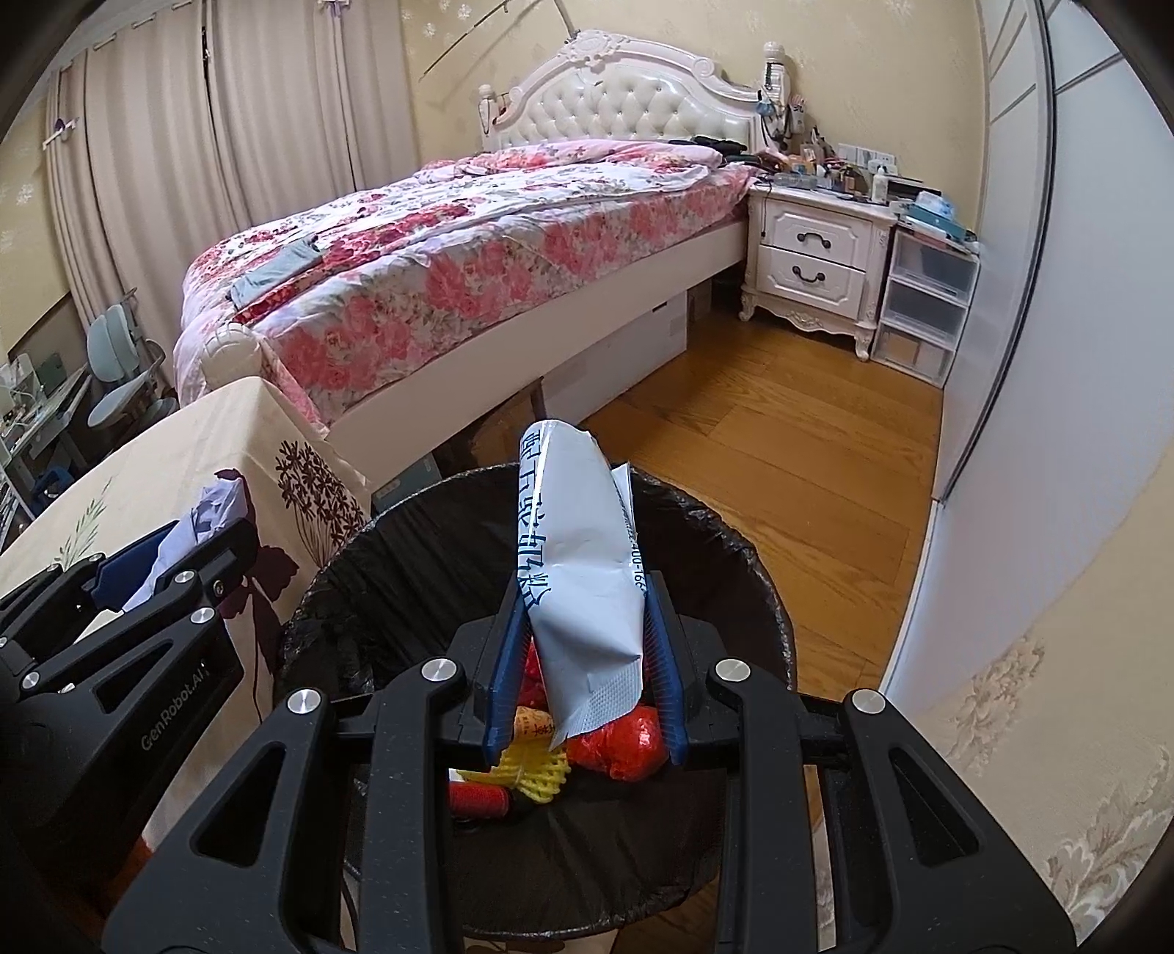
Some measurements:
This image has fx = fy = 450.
the white sachet at pixel (580, 568) breadth: 32 millimetres
distance camera to the white nightstand at pixel (817, 253): 1284 millimetres
the white sachet at pixel (580, 568) depth from viewpoint: 112 millimetres
